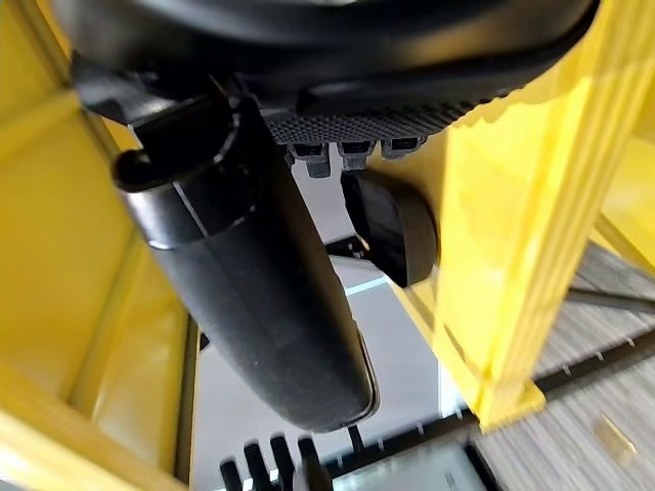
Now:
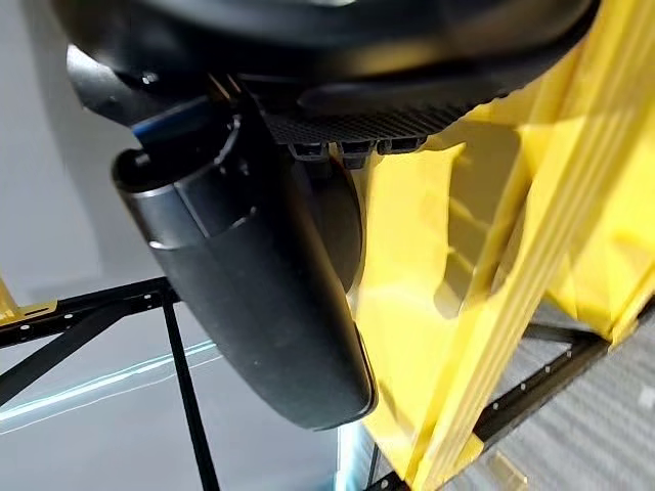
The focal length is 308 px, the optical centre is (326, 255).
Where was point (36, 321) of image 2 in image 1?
hidden
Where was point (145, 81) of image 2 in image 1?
on the gripper
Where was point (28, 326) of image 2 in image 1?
hidden
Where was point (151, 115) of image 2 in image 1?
on the gripper
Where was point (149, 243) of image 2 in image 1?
on the gripper
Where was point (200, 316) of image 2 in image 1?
on the gripper
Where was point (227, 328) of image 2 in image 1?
on the gripper
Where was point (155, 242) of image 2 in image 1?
on the gripper
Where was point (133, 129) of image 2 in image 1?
on the gripper
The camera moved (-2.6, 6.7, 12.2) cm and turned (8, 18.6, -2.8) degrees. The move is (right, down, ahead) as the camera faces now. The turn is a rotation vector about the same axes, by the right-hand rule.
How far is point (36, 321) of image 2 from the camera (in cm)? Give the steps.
Match in image 1: hidden, so can't triangulate
Depth ≈ 50.5 cm
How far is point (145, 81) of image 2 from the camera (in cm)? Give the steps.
Match in image 1: it moves with the camera, so can't triangulate
Depth ≈ 4.7 cm
